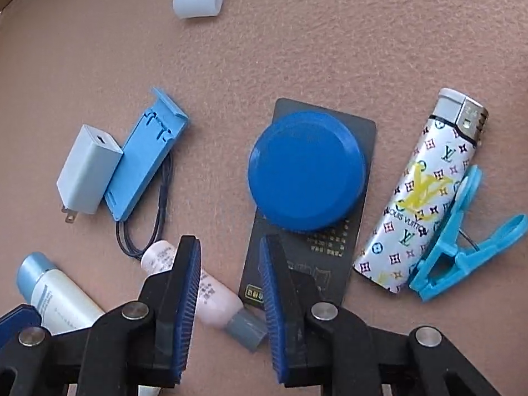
distance from camera to the blue clip at [466, 259], in mm? -> 96 mm.
Does a 70 mm opening suffice to grasp the blue round lid at [305, 164] across its width? Reply YES or NO. -> YES.
Quick one: depth of the blue round lid at [305, 164], in mm? -> 134 mm.
